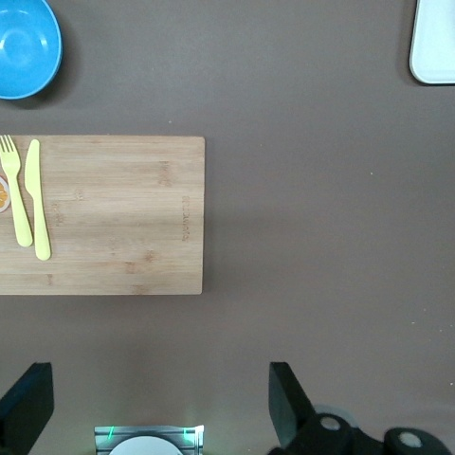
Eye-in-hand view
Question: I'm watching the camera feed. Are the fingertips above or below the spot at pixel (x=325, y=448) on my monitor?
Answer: above

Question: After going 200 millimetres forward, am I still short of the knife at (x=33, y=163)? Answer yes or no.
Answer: yes

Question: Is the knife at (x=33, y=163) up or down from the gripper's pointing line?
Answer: up

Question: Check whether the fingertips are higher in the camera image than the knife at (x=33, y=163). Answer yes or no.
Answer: no

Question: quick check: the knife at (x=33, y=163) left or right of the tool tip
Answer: left

